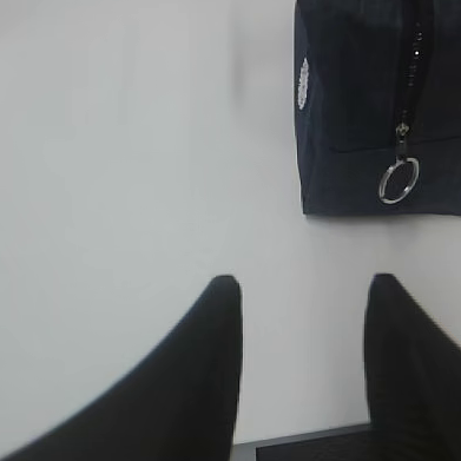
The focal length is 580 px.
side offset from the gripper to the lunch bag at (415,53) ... right by 56 mm
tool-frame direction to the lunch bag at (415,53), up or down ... up
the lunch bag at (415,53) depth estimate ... 282 mm
